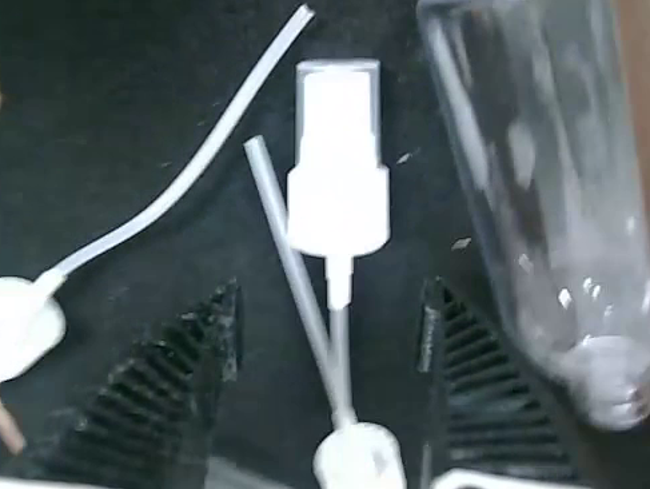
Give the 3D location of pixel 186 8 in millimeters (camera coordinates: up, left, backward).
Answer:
(54, 32, -135)

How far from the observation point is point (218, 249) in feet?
0.527

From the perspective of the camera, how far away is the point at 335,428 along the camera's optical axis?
18.5cm

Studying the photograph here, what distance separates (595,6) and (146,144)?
102 mm

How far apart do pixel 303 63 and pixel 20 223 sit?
3.38 inches

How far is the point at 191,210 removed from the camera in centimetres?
15.6

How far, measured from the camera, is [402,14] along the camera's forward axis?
136 millimetres

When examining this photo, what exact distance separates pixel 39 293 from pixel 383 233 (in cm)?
9.3

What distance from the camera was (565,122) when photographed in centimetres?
11.8

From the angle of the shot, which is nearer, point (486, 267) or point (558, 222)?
point (558, 222)

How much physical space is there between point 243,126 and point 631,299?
3.74 inches

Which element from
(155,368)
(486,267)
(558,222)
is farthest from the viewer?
(486,267)

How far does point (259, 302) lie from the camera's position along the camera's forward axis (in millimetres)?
168

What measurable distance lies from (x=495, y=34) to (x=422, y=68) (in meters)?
0.031

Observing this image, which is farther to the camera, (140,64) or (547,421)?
(140,64)

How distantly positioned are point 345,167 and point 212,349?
2.03 inches

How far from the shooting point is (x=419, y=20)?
12.8 cm

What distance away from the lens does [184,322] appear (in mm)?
116

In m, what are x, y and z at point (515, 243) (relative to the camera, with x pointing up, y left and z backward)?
(0.000, -0.042, -0.136)

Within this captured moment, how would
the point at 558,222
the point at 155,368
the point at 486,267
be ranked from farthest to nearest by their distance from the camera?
the point at 486,267 → the point at 558,222 → the point at 155,368

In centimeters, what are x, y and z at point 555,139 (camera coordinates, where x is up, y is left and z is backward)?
(2.0, -4.5, -12.0)

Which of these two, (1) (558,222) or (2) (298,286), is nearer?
(1) (558,222)

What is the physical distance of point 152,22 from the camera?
136 mm
